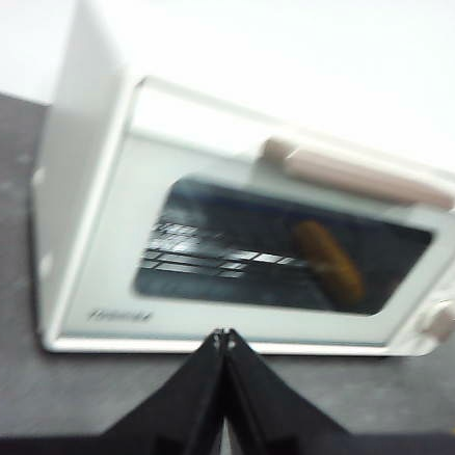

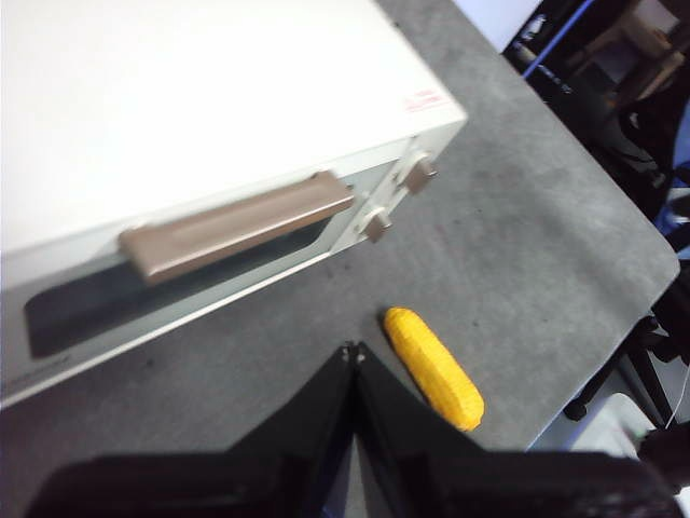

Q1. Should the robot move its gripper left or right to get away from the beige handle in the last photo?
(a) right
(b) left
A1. (a)

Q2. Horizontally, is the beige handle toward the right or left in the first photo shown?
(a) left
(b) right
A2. (b)

